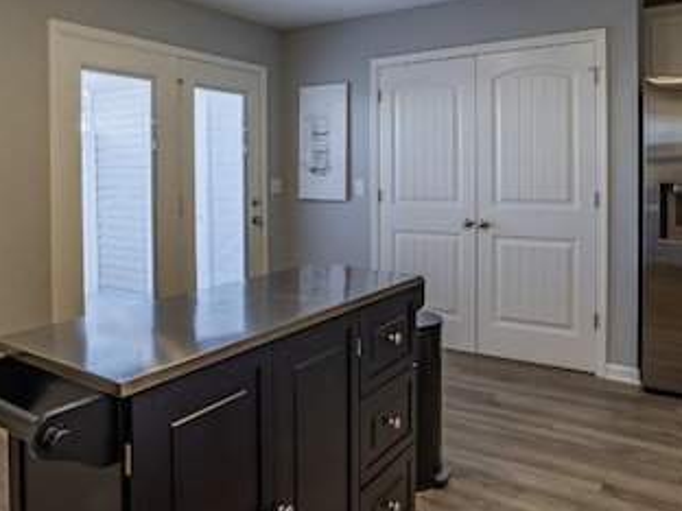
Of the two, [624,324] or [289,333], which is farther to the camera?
[624,324]

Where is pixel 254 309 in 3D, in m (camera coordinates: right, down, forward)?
(-0.24, 0.14, 1.64)

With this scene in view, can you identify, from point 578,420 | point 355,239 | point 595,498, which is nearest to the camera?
point 595,498

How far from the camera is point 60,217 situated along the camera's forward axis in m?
3.20

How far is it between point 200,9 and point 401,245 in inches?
89.0

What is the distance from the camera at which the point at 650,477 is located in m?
2.55

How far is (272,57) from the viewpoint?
4.61 meters

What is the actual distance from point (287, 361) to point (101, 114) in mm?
2515

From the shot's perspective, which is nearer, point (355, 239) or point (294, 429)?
point (294, 429)

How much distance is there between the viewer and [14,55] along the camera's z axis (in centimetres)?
290

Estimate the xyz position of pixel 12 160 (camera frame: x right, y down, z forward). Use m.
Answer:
(-1.72, -0.51, 2.96)

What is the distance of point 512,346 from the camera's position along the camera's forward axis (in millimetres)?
4003

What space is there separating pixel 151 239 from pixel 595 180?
9.29 ft

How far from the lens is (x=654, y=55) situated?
141 inches

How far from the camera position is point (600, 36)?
335cm

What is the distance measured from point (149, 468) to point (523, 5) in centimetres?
355

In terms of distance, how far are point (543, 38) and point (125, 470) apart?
3455 mm

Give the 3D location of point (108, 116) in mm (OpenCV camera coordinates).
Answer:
(-1406, -851, 3391)

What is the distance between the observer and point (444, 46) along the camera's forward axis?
12.9ft

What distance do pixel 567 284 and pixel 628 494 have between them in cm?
153

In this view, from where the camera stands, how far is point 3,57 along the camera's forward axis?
2.86 metres

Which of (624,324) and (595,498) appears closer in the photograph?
(595,498)

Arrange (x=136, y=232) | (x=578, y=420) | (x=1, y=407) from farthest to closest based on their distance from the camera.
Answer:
1. (x=136, y=232)
2. (x=578, y=420)
3. (x=1, y=407)
